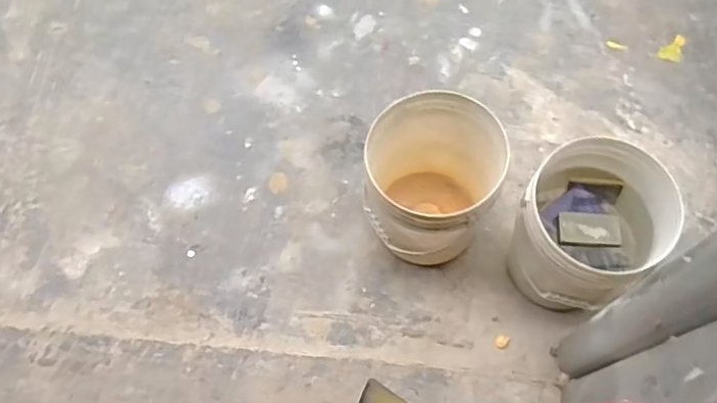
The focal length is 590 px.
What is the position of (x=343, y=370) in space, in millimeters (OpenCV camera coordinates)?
(-36, 405, 1397)

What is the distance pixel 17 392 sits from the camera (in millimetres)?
1418

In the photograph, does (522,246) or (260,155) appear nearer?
(522,246)

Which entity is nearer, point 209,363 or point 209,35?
point 209,363

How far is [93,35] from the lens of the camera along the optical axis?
1.796m

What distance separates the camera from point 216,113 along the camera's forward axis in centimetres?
171.4

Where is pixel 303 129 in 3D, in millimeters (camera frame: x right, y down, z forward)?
(-152, -201, 1661)

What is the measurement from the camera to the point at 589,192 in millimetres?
1277

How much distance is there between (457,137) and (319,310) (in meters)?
0.544

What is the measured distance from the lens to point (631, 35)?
168.6 cm

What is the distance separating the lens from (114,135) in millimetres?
1696

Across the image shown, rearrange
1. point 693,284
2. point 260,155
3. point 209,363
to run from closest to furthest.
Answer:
1. point 693,284
2. point 209,363
3. point 260,155

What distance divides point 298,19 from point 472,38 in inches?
20.36

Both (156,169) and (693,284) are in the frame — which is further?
(156,169)

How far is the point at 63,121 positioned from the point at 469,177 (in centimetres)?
113.5

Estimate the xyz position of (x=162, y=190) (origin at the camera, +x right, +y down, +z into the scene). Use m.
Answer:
(-0.536, -0.030, 1.645)

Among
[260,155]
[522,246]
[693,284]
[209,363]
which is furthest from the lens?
[260,155]

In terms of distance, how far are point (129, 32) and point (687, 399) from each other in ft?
5.585

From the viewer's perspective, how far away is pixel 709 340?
702 millimetres

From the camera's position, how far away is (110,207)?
5.327 ft

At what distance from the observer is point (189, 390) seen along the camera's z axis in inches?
55.20

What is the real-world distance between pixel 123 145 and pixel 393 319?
0.903 metres

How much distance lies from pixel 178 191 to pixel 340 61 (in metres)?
0.585
